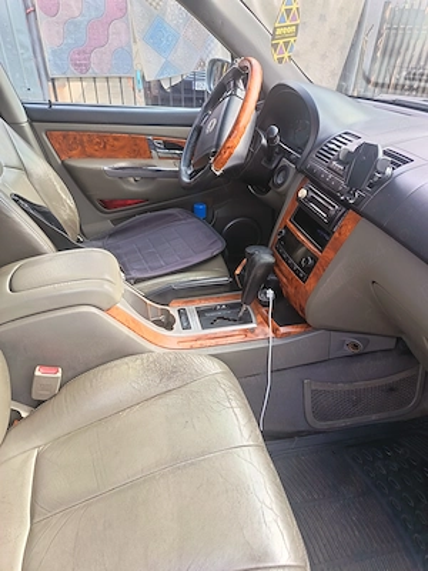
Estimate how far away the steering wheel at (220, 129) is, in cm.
114.9
